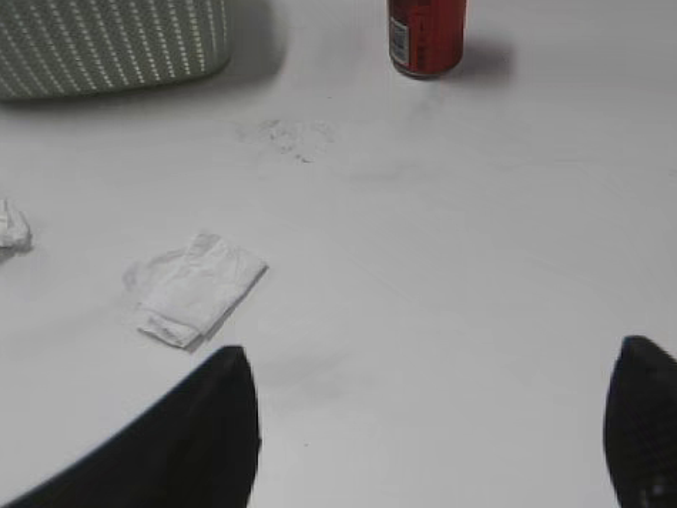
sideways offset of the basket at pixel (114, 16) from fingertips = 0.189 meters to the left
the basket at pixel (114, 16) offset above or below gripper aim (wrist camera) = 0.027 meters up
remaining stroke from fingertips to the basket at pixel (114, 16) = 0.358 meters
